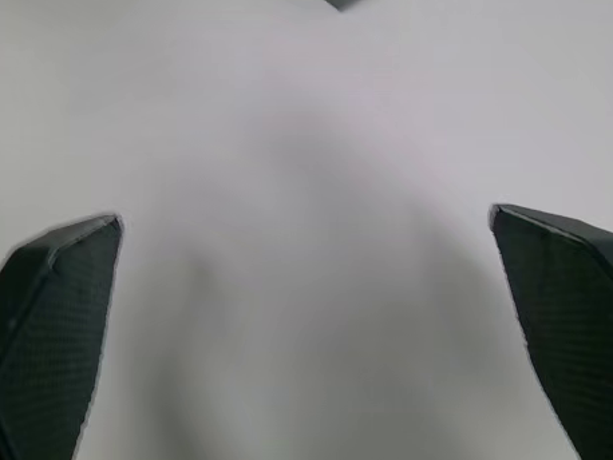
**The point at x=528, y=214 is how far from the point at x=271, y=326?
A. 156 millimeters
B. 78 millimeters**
B

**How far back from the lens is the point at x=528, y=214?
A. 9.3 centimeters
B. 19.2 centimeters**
A

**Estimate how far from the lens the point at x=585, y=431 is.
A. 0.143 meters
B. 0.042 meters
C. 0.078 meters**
C

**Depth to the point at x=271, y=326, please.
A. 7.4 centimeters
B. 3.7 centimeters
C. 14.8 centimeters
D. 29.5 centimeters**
C

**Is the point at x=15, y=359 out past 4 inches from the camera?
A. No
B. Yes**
A

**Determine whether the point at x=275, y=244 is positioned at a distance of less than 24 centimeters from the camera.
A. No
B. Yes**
B

